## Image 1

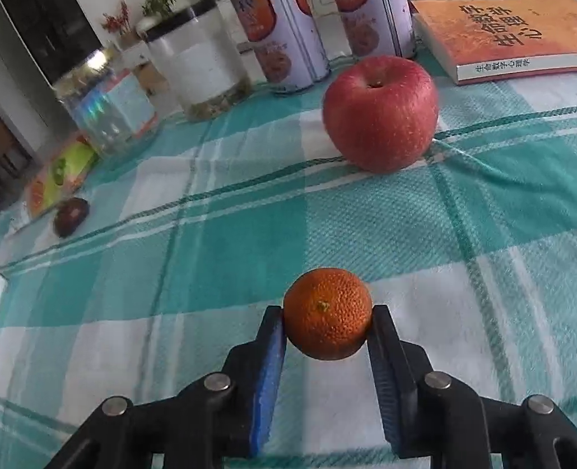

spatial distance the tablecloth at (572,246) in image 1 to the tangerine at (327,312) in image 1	120 millimeters
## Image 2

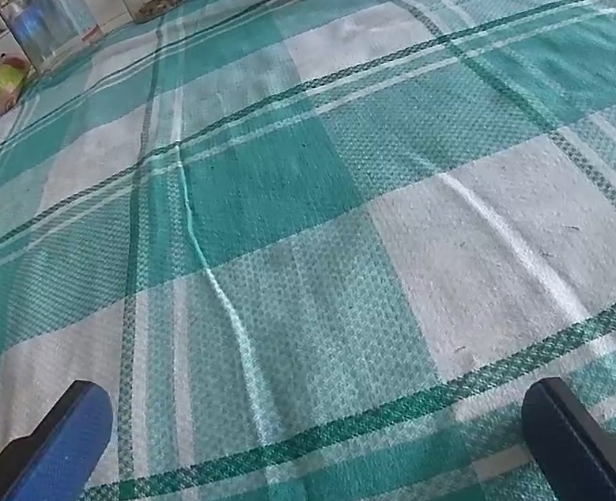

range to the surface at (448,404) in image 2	117 millimeters
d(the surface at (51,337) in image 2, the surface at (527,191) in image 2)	195 millimeters
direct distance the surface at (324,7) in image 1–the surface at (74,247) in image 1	2455 millimeters
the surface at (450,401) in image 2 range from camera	117 millimeters
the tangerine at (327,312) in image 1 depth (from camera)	111 millimeters
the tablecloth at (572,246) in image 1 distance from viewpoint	119 millimeters
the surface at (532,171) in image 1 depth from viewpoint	153 millimeters
